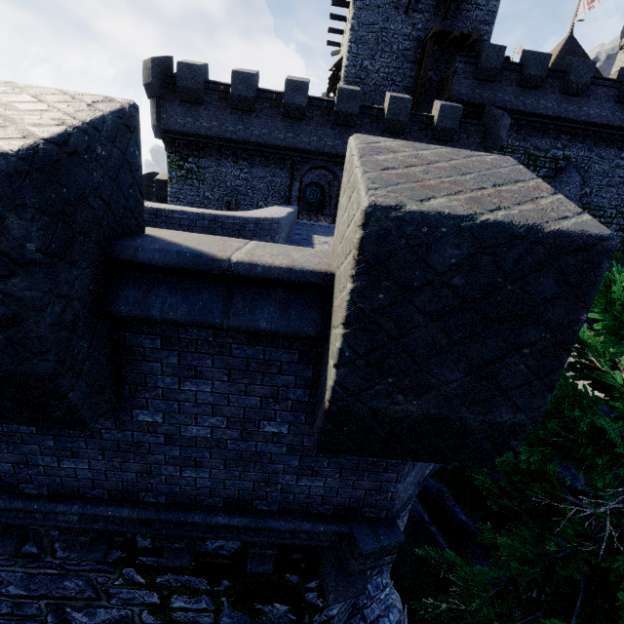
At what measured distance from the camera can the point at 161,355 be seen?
253 cm

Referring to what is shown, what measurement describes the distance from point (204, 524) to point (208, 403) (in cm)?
131

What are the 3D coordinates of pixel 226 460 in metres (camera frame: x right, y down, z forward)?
(-0.80, 1.39, 2.91)

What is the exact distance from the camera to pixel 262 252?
8.48 feet

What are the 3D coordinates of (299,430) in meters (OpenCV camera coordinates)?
(-0.11, 1.07, 2.82)

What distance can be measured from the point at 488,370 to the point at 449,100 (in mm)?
25222

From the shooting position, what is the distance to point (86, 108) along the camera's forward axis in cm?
206

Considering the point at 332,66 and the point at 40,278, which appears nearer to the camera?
the point at 40,278

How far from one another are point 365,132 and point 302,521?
68.0ft

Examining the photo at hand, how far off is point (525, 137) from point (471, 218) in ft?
90.8

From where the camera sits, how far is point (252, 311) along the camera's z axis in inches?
90.0

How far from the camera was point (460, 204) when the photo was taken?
65.1 inches

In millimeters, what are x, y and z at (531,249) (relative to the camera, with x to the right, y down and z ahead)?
(1124, -322, 1596)

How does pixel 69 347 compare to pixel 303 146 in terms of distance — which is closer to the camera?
pixel 69 347

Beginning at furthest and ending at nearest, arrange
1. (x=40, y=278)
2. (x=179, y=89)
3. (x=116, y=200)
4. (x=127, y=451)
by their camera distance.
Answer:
(x=179, y=89) > (x=127, y=451) > (x=116, y=200) > (x=40, y=278)

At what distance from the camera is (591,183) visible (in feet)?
76.0

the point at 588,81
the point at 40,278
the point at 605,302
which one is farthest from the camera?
the point at 588,81

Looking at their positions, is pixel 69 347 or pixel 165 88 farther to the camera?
pixel 165 88

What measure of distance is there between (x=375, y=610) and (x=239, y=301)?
639cm

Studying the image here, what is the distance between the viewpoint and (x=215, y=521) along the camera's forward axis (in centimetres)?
301

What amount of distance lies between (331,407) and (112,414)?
204 centimetres

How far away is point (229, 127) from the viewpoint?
737 inches

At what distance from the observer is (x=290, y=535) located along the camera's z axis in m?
3.31
